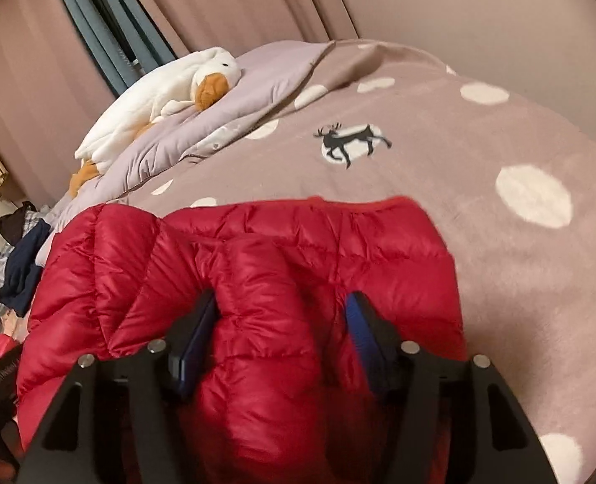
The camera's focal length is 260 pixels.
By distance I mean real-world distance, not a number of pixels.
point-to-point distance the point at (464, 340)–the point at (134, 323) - 15cm
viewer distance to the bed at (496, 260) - 11cm
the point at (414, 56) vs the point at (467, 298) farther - The point at (414, 56)
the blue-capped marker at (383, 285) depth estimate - No blue-capped marker visible
